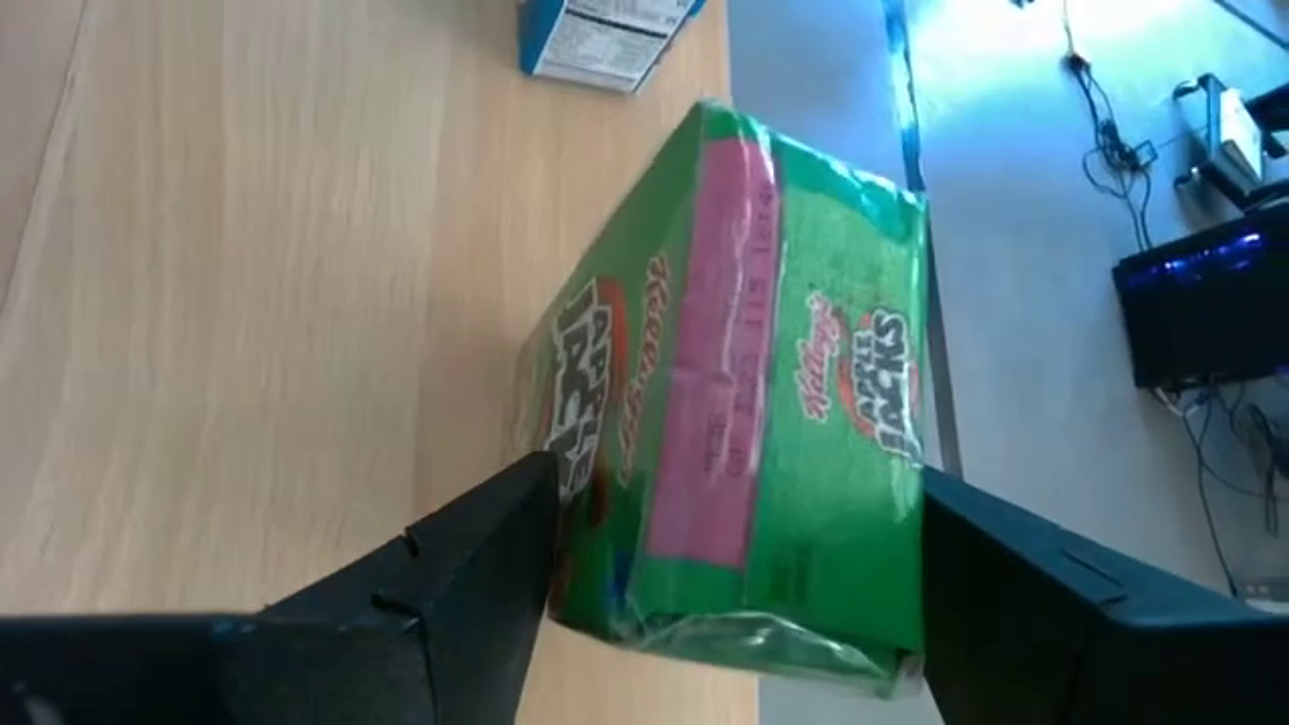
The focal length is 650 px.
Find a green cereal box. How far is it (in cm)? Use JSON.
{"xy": [744, 474], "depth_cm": 7.7}
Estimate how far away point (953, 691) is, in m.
0.079
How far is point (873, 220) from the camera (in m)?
0.093
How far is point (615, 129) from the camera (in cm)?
23.1
